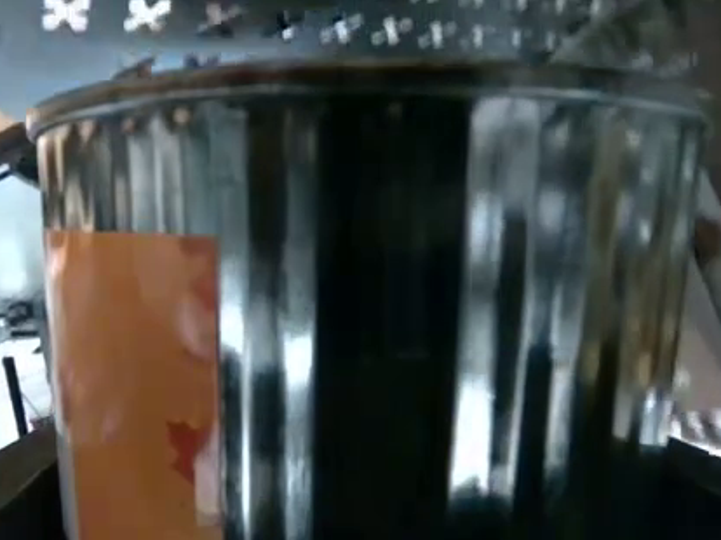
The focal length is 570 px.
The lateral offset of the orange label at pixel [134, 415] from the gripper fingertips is 1.0 in left.
